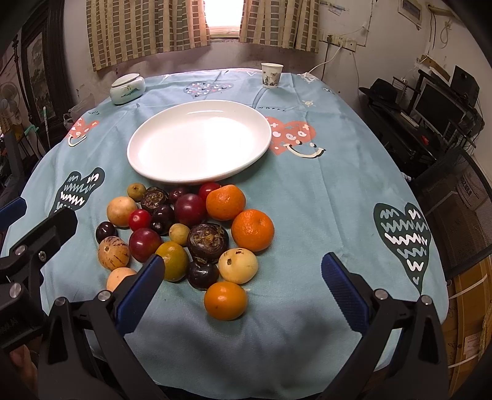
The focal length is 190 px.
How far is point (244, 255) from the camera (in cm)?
17.3
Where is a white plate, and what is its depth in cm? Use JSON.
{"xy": [195, 142], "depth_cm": 32.8}
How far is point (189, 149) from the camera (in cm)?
31.4
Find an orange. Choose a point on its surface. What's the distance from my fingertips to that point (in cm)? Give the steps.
Where the fingertips would meet: pixel (245, 253), depth ≈ 12.9 cm
Orange: pixel (251, 230), depth ≈ 19.0 cm
Forward = object depth - fingertip depth = 19.0 - 12.9 = 6.1 cm
Right of the fingertips ≈ 0.7 cm
Down from the fingertips ≈ -0.7 cm
Distance = sqrt(forward^2 + right^2 + down^2) = sqrt(6.1^2 + 0.7^2 + (-0.7)^2) = 6.2 cm
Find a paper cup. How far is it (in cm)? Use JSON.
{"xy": [272, 71], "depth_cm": 49.2}
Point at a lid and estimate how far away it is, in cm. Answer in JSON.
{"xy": [123, 79], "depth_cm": 44.8}
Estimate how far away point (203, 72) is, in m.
0.643
